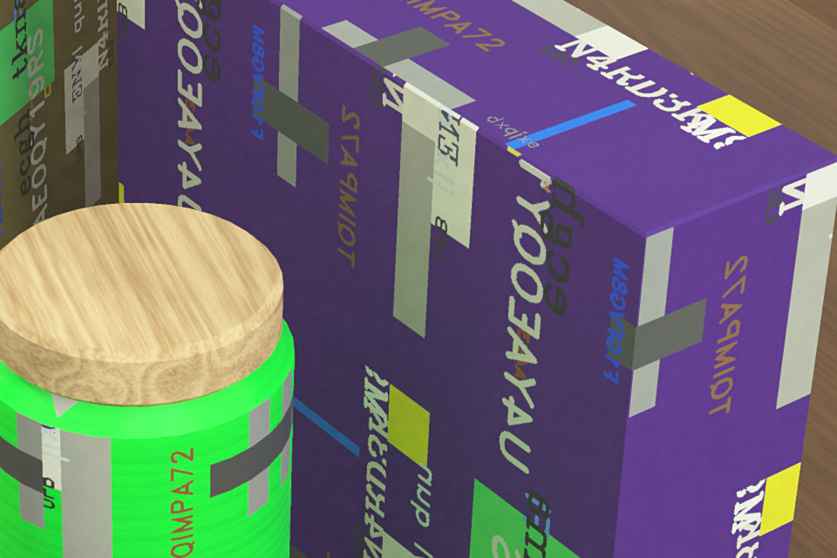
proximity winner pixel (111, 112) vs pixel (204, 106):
Pixel (204, 106).
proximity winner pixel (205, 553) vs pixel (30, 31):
Pixel (205, 553).
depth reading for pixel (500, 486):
70 cm.
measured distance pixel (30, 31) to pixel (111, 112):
7 cm.
